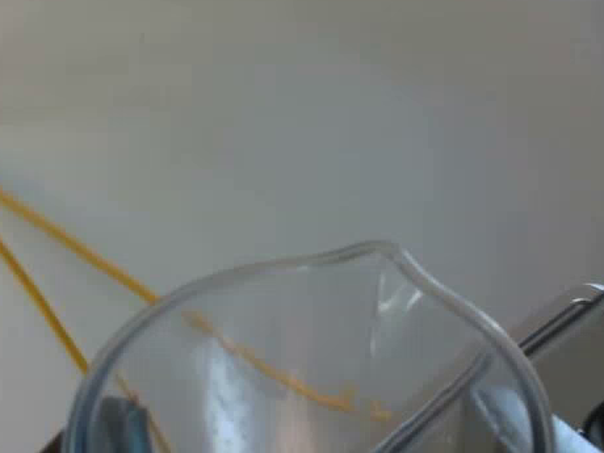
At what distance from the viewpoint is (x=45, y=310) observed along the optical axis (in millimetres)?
820

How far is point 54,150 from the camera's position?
0.805m

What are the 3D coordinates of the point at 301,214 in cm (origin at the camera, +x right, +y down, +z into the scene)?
(-0.1, -1.4, 94.3)

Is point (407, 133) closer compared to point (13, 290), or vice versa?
point (13, 290)

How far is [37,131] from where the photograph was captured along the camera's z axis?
794 millimetres

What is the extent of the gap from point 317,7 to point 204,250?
0.963 ft

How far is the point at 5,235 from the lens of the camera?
2.627ft

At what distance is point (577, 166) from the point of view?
1.025 m

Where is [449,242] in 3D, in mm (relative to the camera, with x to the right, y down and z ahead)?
(183, 20, 991)

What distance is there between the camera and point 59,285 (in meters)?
0.839

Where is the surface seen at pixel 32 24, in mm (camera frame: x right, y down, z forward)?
(-256, -192, 770)

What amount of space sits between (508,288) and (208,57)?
44.1 centimetres

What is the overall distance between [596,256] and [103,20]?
58.9cm

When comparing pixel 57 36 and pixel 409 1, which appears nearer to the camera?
pixel 57 36

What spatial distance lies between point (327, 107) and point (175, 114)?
181 millimetres

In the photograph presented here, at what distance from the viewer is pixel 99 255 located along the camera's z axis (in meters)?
0.844

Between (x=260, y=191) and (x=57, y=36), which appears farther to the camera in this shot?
(x=260, y=191)

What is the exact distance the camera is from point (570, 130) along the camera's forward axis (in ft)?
3.375

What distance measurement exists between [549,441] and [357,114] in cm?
86.4

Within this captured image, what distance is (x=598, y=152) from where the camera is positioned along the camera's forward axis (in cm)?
103.4

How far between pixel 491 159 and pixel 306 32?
299 millimetres
